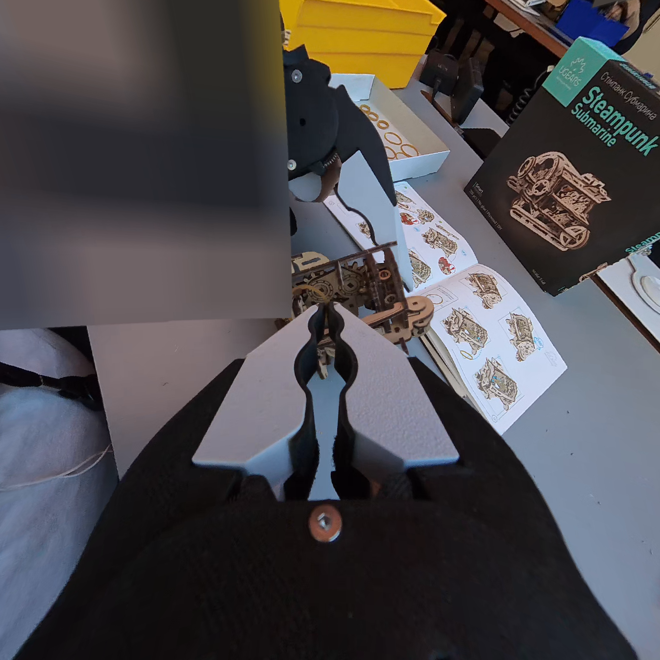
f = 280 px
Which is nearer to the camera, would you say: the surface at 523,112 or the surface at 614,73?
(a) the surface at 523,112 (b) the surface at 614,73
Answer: (b)
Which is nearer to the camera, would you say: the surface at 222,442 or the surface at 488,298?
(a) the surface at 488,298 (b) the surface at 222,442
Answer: (b)
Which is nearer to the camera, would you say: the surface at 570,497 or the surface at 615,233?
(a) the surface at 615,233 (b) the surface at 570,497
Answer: (b)
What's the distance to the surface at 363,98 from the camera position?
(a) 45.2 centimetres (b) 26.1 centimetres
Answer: (a)
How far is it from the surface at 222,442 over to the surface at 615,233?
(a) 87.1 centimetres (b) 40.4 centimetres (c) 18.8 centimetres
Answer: (b)
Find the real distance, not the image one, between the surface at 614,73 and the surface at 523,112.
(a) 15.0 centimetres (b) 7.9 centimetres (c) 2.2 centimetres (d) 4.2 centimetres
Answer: (b)
